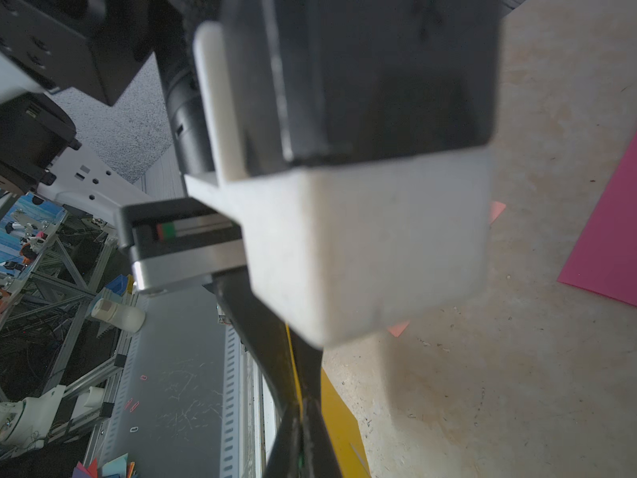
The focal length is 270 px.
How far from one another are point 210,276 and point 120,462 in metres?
0.639

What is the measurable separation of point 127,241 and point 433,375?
0.319 metres

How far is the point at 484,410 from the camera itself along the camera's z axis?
0.261 metres

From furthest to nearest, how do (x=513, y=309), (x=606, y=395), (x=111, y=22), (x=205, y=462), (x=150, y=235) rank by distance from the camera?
(x=205, y=462)
(x=513, y=309)
(x=606, y=395)
(x=111, y=22)
(x=150, y=235)

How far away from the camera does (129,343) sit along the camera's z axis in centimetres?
67.6

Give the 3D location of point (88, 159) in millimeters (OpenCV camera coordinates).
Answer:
(-263, -83, 295)

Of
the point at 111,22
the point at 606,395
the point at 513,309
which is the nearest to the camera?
the point at 111,22

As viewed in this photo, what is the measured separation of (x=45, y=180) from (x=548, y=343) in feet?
1.741

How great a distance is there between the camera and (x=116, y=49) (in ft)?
0.356

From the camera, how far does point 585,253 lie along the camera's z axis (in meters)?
0.284

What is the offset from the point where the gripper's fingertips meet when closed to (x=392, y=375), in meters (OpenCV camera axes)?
(0.092, 0.096, 0.224)

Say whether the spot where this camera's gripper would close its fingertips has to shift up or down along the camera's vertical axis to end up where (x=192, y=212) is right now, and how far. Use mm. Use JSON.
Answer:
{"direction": "up", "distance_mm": 64}

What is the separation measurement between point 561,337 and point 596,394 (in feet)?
0.148

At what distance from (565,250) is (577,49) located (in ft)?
0.968

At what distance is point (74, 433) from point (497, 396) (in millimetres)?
887

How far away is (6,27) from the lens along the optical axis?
0.113m

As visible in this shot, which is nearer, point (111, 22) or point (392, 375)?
point (111, 22)

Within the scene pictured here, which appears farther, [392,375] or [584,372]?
[392,375]

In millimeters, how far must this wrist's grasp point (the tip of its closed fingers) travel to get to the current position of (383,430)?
260

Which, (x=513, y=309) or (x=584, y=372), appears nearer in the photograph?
(x=584, y=372)

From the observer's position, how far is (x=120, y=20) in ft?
0.338

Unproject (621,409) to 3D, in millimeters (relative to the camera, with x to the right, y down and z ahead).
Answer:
(242, 127, 221)

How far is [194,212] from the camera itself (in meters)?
0.085

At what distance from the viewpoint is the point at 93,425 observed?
58.4 cm

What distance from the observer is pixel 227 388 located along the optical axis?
43.1 centimetres

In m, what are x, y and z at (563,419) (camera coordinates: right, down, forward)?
(0.209, 0.144, 0.233)

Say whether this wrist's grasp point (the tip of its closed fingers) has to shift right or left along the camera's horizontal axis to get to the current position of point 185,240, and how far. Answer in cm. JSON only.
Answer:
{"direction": "left", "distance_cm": 3.6}
